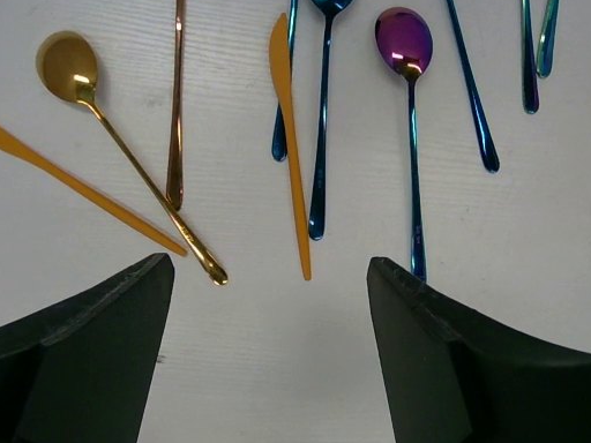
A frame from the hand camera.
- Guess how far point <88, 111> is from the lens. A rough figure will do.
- 305 millimeters.
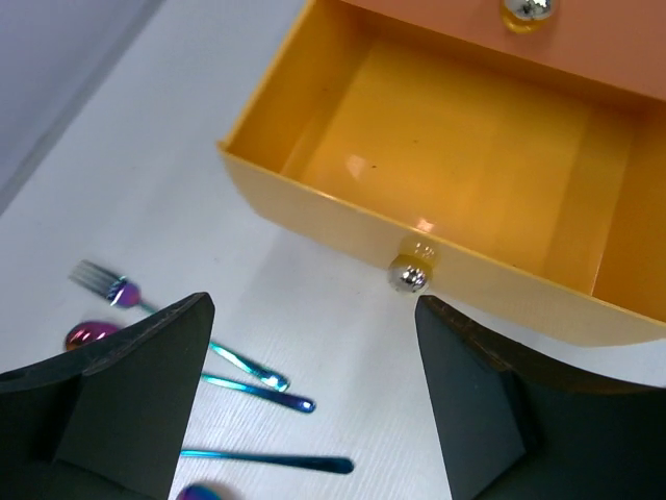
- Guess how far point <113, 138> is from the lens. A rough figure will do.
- 401 millimeters.
